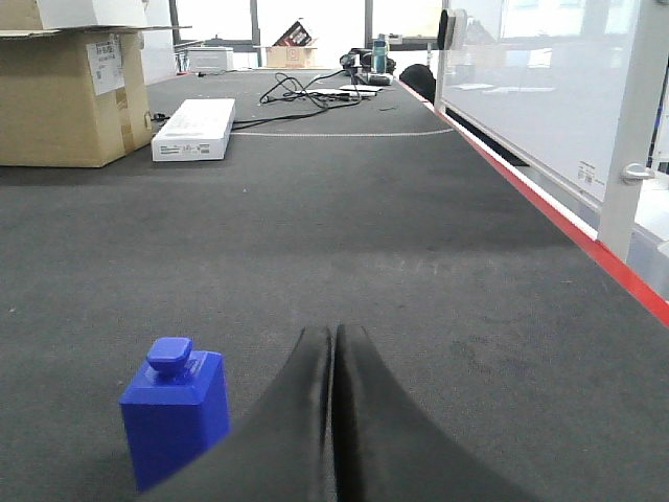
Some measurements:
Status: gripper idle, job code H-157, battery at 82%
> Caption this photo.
A blue block with a knob on top sits on a dark surface, with boxes and cables further back.
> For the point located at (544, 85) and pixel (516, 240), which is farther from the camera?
The point located at (544, 85)
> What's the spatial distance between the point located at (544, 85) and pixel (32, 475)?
Roughly 34.2 in
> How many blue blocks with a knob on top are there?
Just one
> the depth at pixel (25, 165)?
Roughly 39.4 in
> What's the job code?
H-157
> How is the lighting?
The scene is evenly and brightly lit, with no harsh shadows.
